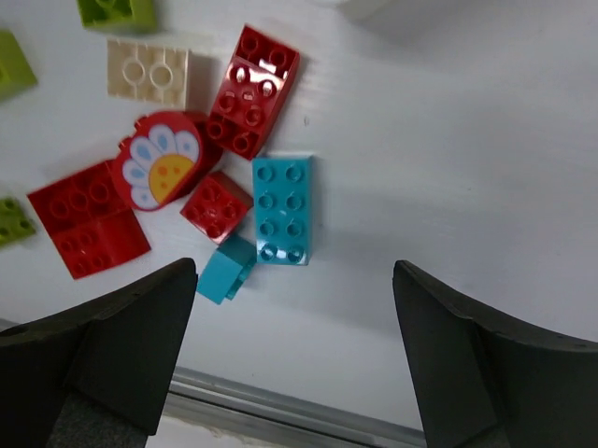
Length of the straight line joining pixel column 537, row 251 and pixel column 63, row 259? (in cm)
29.9
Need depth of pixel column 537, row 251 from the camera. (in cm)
21.4
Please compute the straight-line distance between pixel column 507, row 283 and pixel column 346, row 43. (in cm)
17.0
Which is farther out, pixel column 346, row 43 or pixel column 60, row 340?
pixel column 346, row 43
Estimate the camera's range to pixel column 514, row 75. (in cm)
18.9
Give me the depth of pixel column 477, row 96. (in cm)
19.5
